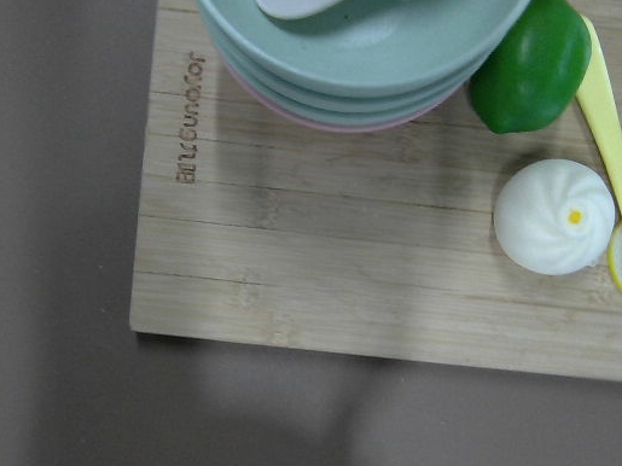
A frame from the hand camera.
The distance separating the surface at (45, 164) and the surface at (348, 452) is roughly 23.8 cm.
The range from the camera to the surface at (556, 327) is 30.6 cm.
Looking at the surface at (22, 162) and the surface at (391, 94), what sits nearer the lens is the surface at (391, 94).
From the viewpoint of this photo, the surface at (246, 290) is 30.2 cm away.
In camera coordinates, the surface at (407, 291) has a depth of 30.7 cm.
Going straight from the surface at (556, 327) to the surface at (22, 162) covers 31.2 cm.
